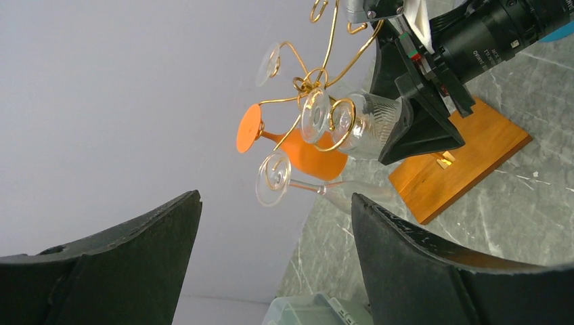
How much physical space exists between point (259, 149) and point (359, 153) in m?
0.437

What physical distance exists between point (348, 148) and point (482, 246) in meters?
0.308

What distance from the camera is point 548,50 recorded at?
1.450 ft

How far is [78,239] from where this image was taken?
1.958 ft

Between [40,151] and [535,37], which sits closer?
[535,37]

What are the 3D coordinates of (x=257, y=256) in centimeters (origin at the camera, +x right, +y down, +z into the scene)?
(-7.8, 24.9, 79.2)

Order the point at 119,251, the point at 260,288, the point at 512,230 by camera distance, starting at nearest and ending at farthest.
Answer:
the point at 119,251
the point at 512,230
the point at 260,288

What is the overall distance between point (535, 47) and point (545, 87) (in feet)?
0.246

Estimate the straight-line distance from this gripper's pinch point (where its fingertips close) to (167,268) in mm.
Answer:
60

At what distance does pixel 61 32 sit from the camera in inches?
19.80

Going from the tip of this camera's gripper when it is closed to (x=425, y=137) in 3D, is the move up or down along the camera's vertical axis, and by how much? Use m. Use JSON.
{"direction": "up", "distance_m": 0.042}

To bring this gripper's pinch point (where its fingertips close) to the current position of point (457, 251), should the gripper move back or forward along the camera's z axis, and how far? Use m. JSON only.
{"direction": "back", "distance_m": 0.072}

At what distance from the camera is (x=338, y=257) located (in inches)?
26.76

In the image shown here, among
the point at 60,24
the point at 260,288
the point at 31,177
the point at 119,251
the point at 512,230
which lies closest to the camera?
the point at 119,251

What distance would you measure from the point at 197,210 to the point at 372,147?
0.206 metres

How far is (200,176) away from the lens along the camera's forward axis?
0.674 metres

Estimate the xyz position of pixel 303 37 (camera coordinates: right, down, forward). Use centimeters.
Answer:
(4.1, -30.0, 69.0)

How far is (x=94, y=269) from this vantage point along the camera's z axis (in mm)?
68

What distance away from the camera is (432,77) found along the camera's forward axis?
21.4 centimetres

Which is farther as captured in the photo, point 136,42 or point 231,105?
point 231,105

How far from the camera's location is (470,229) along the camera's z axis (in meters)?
0.460

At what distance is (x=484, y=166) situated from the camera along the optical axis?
1.481 feet

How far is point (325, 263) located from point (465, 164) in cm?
38.7

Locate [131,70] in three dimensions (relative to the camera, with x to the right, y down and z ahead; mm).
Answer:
(-300, -183, 563)

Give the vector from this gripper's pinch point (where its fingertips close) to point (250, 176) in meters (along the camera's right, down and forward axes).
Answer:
(-0.083, 0.012, 0.575)

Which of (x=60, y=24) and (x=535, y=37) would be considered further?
(x=60, y=24)
